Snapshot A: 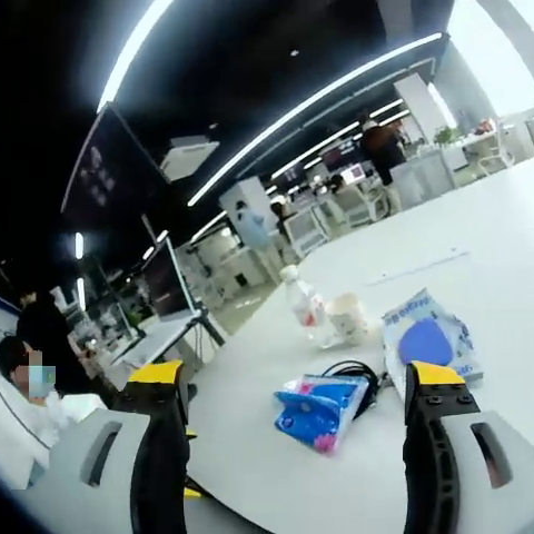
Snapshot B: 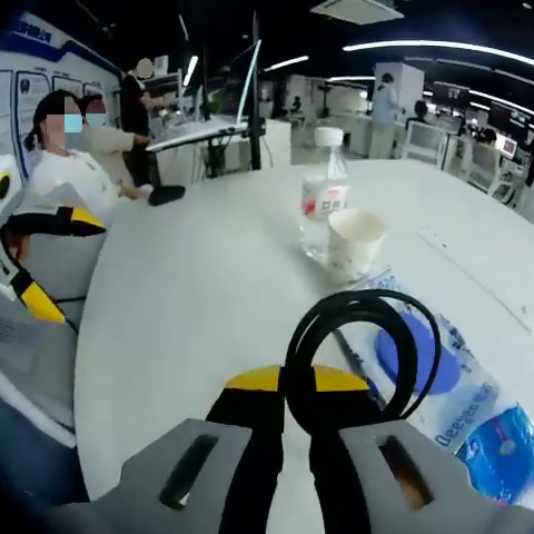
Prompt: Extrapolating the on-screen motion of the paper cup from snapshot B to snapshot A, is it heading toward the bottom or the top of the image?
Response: the bottom

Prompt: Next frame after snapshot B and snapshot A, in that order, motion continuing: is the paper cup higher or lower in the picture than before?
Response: lower

